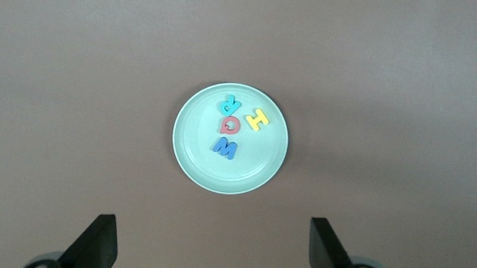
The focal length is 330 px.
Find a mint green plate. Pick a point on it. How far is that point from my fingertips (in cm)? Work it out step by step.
Where the fingertips would meet: at (213, 234), depth ≈ 16.4 cm
Mint green plate: at (257, 159), depth ≈ 59.5 cm
Forward = object depth - fingertip depth = 59.5 - 16.4 = 43.1 cm
Right of the fingertips ≈ 5.2 cm
Down from the fingertips ≈ 2.7 cm
Straight-line distance = √(forward² + right² + down²) = √(43.1² + 5.2² + 2.7²) = 43.5 cm
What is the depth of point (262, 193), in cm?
61.3
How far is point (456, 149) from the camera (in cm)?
60.1
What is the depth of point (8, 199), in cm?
61.1
